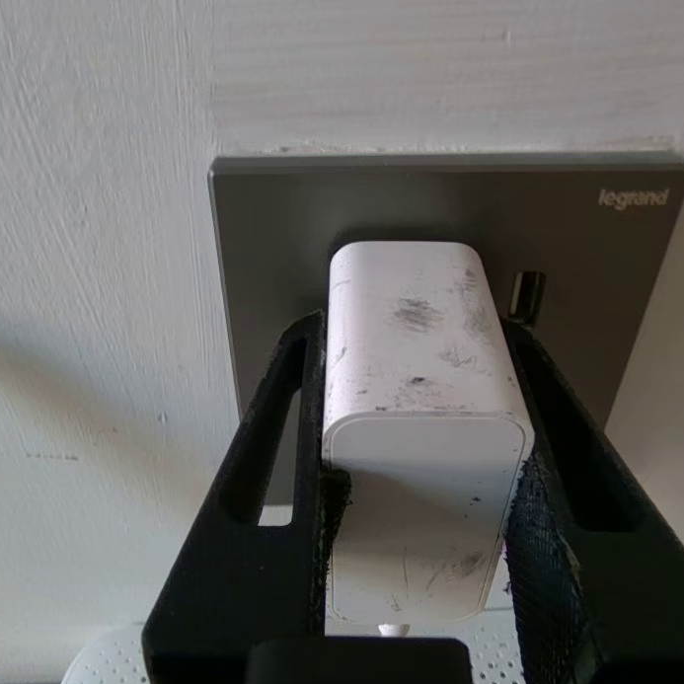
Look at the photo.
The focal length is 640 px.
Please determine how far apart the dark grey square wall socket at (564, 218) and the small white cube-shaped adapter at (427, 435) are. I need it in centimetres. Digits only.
5
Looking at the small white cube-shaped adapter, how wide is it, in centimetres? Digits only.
3
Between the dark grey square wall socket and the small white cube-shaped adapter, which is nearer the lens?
small white cube-shaped adapter
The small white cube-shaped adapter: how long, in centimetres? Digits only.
7
